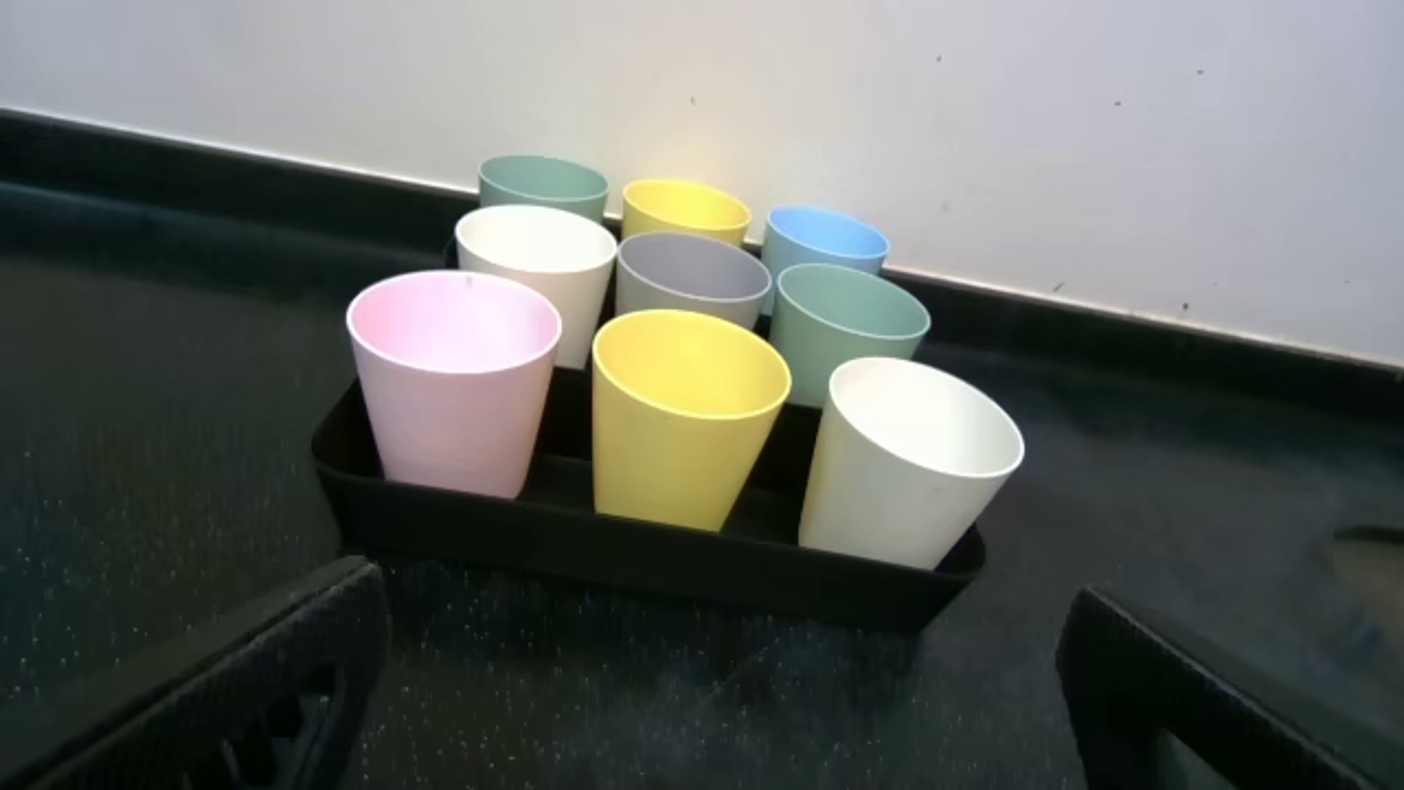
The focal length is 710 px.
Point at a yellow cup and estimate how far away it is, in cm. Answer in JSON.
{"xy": [689, 374], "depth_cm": 31.2}
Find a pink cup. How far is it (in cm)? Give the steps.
Location: (455, 330)
Opposite edges: (429, 486), (461, 273)
Apparent size = sqrt((461 - 429)^2 + (486 - 273)^2) = 215 px
Real size ≈ 8.8 cm
Depth = focal length * real size / apparent size = 710 * 8.8 / 215 = 29.1 cm
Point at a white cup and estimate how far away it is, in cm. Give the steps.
Location: (889, 413)
Opposite edges: (896, 563), (935, 369)
Apparent size = sqrt((935 - 896)^2 + (563 - 369)^2) = 198 px
Real size ≈ 7.9 cm
Depth = focal length * real size / apparent size = 710 * 7.9 / 198 = 28.3 cm
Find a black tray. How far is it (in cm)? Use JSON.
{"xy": [542, 534], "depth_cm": 26.7}
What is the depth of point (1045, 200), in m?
0.502
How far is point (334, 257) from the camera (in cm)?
46.6
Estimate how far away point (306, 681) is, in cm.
7.9
